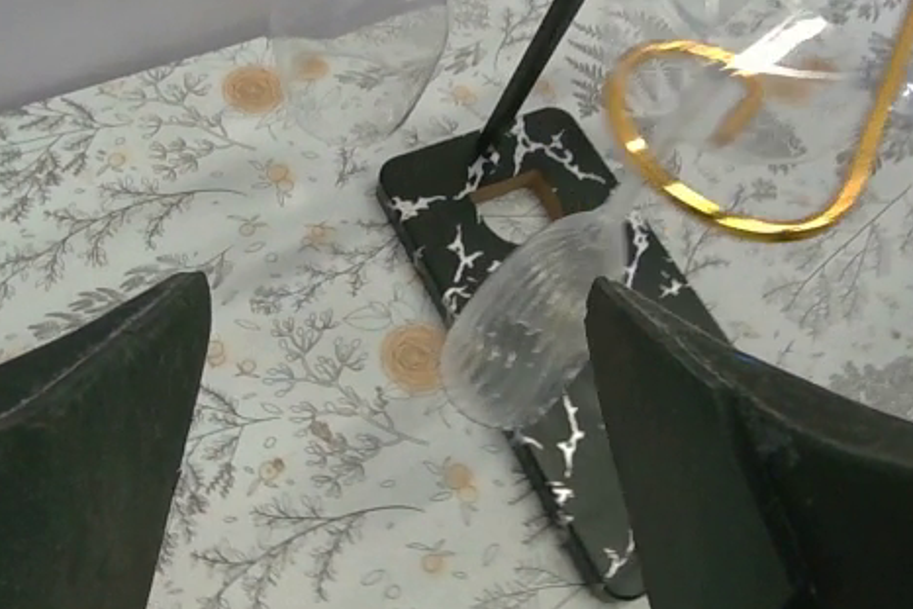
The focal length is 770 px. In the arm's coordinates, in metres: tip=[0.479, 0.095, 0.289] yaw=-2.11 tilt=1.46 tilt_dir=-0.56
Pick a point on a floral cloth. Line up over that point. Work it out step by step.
Floral cloth: at (353, 523)
Going straight down, the gripper lands at: (328, 537)
Gap right in the picture ≈ 0.013 m
Gap up in the picture ≈ 0.006 m
Picture right, in the arm's axes = (cos(yaw), sin(yaw)) = (cos(-2.11), sin(-2.11)) = (-0.513, -0.858)
Picture up, in the arm's axes = (-sin(yaw), cos(yaw)) = (0.858, -0.513)
Move = gap right × picture right + gap up × picture up = 0.013 × (-0.513, -0.858) + 0.006 × (0.858, -0.513) = (-0.002, -0.014) m
New position = tip + move = (0.479, 0.095) + (-0.002, -0.014) = (0.477, 0.081) m
Distance to move = √((-0.002)² + (-0.014)²) = 0.014 m
Lined up already (within 0.02 m)? 0.014 < 0.02, so yes
